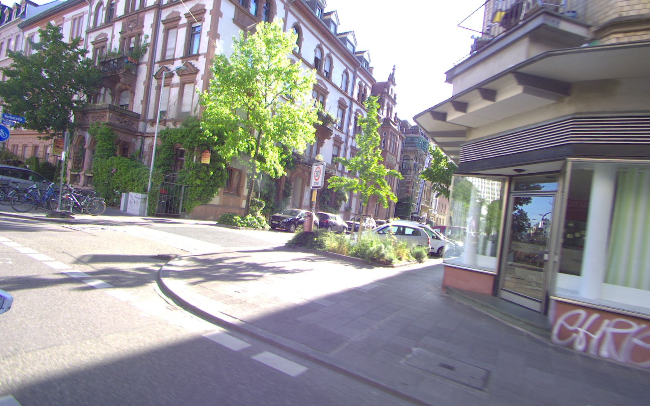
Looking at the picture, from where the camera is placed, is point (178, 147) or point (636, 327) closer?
point (636, 327)

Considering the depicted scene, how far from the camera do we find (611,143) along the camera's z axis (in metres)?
4.70

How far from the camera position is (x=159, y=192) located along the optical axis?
1673 cm

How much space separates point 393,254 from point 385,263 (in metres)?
0.81

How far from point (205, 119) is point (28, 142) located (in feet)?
85.5

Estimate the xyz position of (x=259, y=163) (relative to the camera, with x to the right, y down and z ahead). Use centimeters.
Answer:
(-458, -319, 2297)

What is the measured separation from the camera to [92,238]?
9.04 metres

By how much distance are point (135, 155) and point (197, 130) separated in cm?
620

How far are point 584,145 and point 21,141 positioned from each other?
141 feet

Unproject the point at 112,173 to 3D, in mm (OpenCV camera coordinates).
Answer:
(-11760, -2057, 18396)

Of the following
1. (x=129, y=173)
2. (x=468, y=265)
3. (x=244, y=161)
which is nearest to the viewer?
(x=468, y=265)

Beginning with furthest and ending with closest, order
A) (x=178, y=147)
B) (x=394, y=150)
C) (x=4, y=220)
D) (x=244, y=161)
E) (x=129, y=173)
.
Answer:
1. (x=394, y=150)
2. (x=244, y=161)
3. (x=178, y=147)
4. (x=129, y=173)
5. (x=4, y=220)

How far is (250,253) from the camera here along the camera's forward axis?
995 centimetres

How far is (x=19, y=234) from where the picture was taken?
8.16 metres

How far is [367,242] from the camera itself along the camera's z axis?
11763mm

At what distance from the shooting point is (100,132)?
19.5 metres

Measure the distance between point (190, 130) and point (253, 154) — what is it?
3.85 metres

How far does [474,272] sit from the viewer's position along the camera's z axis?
7201 millimetres

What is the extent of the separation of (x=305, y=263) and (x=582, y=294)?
6213 mm

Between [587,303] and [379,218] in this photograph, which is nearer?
[587,303]

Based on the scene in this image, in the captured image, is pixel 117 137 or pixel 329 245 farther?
pixel 117 137

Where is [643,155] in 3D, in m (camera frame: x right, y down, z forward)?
(4.29, -0.74, 4.52)

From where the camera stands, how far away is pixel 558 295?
4.85 metres
